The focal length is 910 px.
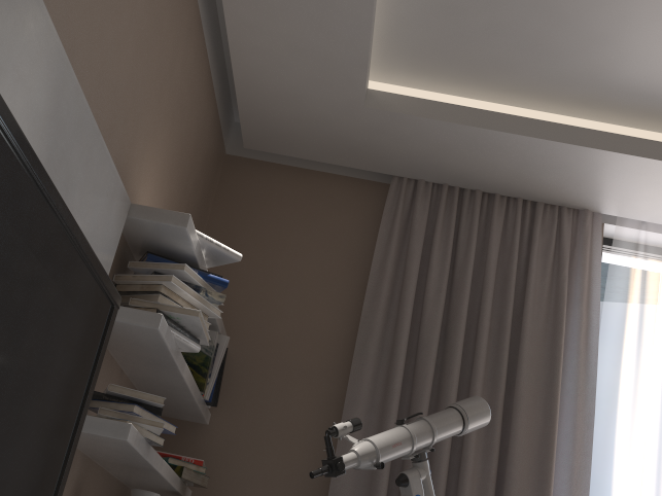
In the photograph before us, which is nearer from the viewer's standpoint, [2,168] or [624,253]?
[2,168]

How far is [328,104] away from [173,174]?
754 millimetres

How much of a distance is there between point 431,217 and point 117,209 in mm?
1881

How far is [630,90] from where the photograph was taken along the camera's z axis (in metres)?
3.57

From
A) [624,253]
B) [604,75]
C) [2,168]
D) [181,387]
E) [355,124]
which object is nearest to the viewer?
[2,168]

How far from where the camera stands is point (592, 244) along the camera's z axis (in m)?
4.13

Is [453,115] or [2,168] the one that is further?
[453,115]

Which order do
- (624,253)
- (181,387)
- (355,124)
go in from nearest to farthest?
(181,387)
(355,124)
(624,253)

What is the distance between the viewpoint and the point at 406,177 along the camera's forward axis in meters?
4.22

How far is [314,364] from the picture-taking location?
3965 millimetres

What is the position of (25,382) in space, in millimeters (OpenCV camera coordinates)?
(-601, 264, 1800)

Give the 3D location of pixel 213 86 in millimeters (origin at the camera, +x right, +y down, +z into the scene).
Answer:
(-491, -676, 3824)

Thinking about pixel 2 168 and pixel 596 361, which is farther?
pixel 596 361

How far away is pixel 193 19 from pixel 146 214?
2.92ft

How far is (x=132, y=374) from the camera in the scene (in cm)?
323

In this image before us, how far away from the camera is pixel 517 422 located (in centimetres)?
369

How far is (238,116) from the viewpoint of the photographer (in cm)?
438

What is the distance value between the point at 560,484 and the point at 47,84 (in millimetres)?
2623

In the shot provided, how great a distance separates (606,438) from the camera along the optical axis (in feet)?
12.5

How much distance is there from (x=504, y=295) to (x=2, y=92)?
105 inches

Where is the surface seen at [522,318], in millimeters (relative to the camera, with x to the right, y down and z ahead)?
(836, 308, 3927)

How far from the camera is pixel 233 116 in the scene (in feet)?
14.3

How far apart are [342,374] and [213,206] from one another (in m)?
1.00
